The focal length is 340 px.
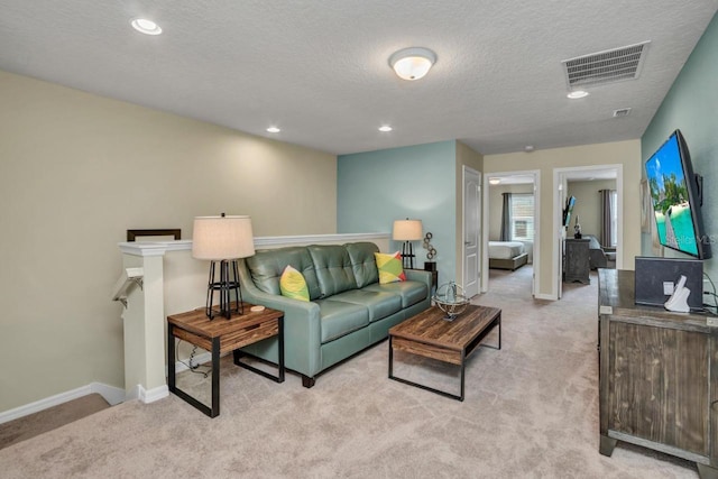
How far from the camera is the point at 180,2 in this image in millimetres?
1742

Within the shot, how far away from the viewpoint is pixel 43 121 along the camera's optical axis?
8.80ft

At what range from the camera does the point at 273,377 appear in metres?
2.71

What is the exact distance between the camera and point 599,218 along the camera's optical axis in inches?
361

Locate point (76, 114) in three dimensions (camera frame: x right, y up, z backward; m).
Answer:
(-2.39, 1.05, -2.86)

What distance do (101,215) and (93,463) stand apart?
6.79 feet

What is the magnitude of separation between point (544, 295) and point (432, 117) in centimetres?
358

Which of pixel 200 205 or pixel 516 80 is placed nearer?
pixel 516 80

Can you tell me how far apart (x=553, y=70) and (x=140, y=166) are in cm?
367

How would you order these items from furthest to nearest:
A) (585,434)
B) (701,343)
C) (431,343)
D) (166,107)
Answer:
1. (166,107)
2. (431,343)
3. (585,434)
4. (701,343)

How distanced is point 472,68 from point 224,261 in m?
2.33

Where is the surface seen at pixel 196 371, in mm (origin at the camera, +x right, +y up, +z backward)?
(-1371, -1120, -2857)

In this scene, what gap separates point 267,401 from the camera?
94.0 inches

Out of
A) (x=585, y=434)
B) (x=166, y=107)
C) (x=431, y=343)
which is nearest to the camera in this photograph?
(x=585, y=434)

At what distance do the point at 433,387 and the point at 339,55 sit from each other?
248 centimetres

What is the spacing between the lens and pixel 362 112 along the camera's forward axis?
3475 millimetres

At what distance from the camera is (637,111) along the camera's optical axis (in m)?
3.45

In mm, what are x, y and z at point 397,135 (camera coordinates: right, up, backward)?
(504, 1358, -4395)

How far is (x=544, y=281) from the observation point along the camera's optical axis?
541cm

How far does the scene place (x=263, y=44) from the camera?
7.00 feet

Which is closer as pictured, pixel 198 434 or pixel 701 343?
pixel 701 343

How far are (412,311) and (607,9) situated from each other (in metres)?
2.97
